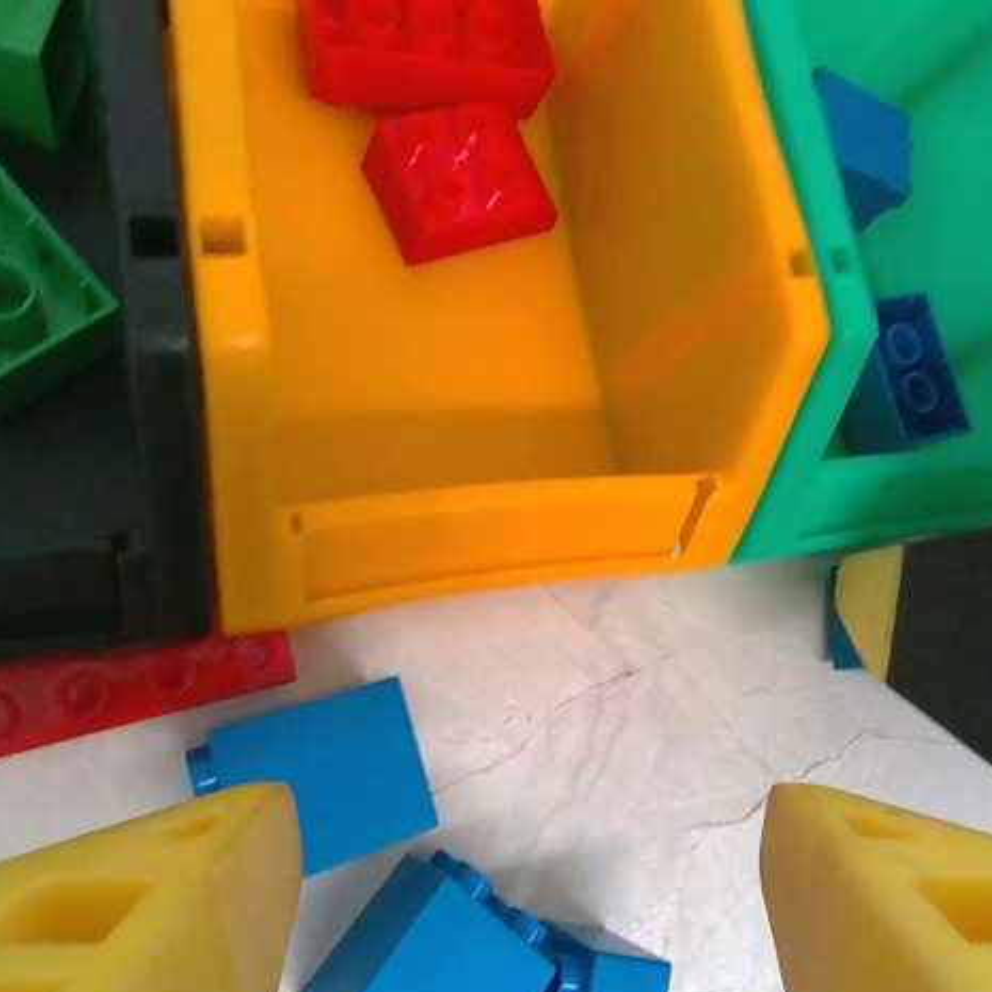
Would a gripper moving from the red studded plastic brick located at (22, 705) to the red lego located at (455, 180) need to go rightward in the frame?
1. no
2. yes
2. yes
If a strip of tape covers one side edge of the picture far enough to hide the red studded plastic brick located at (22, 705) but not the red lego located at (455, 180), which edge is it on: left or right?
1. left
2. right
1. left
